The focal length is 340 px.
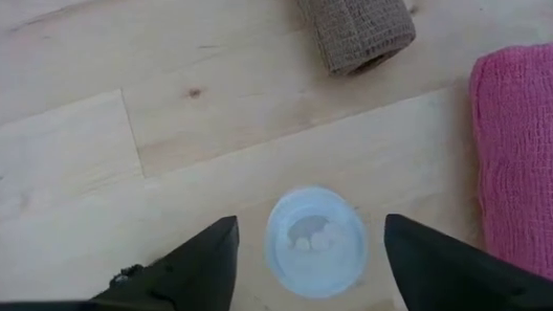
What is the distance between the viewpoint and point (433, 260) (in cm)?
7.7

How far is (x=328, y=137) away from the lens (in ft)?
0.529

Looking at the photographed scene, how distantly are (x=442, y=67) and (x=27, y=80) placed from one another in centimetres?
20.3

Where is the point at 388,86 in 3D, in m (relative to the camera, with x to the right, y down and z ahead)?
(0.053, -0.033, 0.161)

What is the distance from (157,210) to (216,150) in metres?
0.041

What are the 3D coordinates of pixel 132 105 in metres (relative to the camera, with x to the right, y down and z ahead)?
(-0.070, -0.024, 0.167)

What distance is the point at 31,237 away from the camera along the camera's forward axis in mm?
167

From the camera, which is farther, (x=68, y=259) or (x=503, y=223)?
(x=68, y=259)

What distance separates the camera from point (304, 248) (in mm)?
156

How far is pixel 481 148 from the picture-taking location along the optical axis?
143 millimetres

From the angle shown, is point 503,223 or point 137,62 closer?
point 503,223

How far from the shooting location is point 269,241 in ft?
0.517

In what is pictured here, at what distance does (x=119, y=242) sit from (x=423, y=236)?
0.141 metres

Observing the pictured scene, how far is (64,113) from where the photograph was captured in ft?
0.553

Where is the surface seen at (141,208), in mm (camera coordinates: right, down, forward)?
(-65, 26, 165)

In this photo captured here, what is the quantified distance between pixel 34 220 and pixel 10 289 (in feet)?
0.119

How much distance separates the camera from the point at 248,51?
6.49 inches

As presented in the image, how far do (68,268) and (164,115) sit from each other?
3.52 inches

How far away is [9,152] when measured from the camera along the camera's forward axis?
16.9 centimetres

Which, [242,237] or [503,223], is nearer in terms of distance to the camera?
[503,223]

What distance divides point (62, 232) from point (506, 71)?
0.211 metres
